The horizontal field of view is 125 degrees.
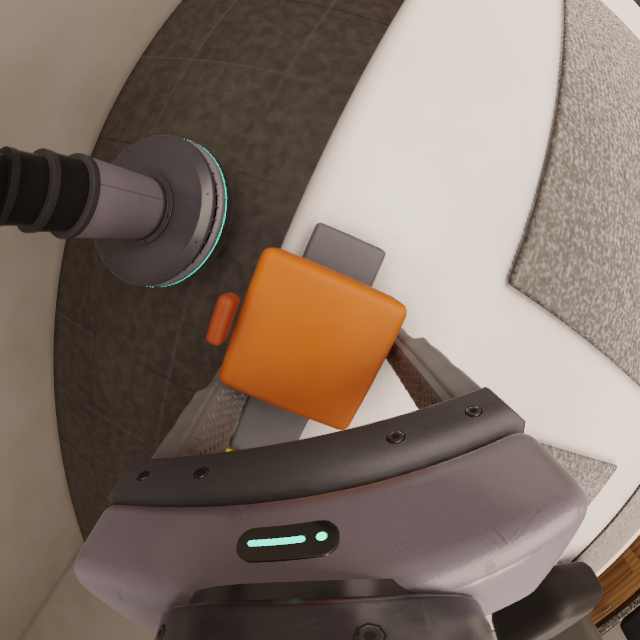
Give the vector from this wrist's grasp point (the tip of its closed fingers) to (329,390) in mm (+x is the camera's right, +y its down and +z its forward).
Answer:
(10, 10, -40)

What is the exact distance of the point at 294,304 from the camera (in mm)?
135

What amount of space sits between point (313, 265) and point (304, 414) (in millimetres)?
76

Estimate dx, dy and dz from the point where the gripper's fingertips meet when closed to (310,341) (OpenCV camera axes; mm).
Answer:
(1, -15, -45)

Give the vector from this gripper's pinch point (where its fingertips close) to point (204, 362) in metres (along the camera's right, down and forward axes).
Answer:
(-0.410, 0.127, 0.809)

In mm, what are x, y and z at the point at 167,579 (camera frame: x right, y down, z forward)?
(-28, 47, 33)

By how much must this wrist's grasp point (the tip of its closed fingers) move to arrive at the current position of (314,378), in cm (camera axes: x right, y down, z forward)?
(0.3, 0.3, -4.1)

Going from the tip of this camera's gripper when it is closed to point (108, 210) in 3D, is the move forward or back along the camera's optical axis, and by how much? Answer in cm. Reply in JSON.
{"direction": "forward", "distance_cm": 23.3}

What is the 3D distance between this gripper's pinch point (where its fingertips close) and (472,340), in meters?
0.11

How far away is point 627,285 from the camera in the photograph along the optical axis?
0.529ft

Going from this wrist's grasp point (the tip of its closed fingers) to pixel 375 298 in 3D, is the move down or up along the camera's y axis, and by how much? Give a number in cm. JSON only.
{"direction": "up", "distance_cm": 3.6}

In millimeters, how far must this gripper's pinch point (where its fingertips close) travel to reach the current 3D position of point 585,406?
275

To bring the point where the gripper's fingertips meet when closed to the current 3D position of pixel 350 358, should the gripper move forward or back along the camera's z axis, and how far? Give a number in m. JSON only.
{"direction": "back", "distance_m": 0.044}

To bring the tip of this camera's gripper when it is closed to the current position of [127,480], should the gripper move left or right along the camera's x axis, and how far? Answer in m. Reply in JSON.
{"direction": "left", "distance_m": 0.051}

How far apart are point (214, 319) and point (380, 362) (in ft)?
0.27

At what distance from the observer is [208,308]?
94.7cm

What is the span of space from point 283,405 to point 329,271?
72mm

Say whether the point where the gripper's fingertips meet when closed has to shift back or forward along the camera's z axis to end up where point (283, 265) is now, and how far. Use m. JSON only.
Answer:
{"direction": "back", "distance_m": 0.053}

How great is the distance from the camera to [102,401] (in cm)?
106.2

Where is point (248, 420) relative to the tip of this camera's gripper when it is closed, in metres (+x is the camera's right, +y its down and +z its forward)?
(-0.043, 0.043, 0.004)
